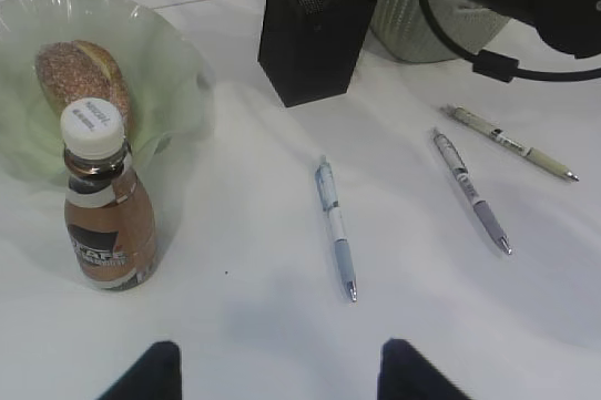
- the bottle width, estimated: 4.8 cm
- Euclidean the blue pen at (325, 176)–the bottle at (108, 204): 22.2 cm
- the bottle compared to the blue pen, nearer: the bottle
